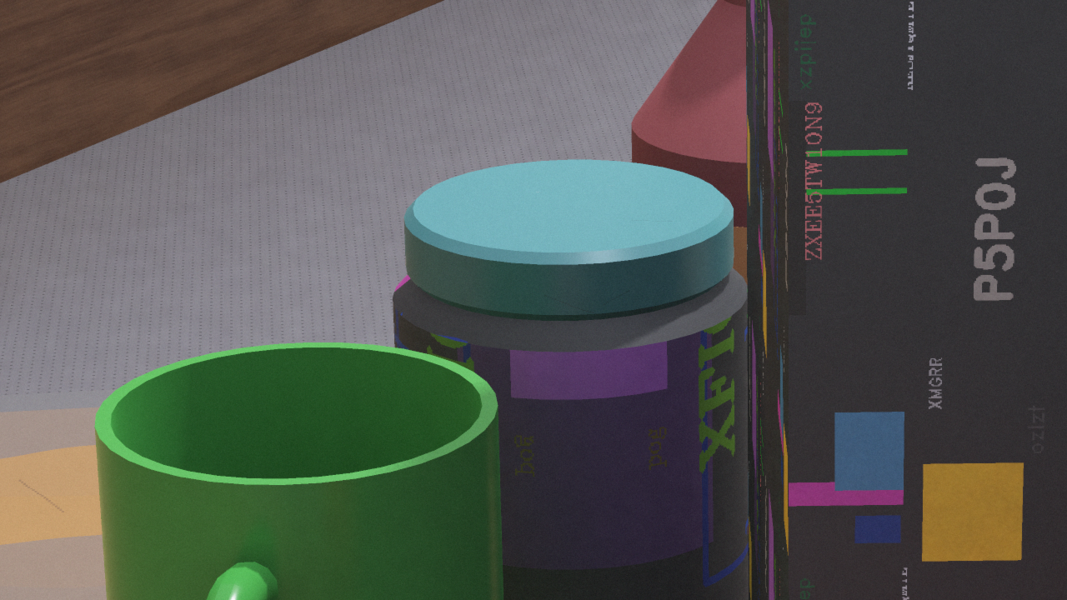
In camera coordinates, the jar located at [596, 369] has a depth of 28 inches.
In camera coordinates, the spot at [463, 414] has a depth of 27 inches.
In camera coordinates, the spot at [223, 342] has a depth of 142 inches.
In camera coordinates, the spot at [348, 340] has a depth of 142 inches.
In camera coordinates, the spot at [748, 210] has a depth of 28 inches.
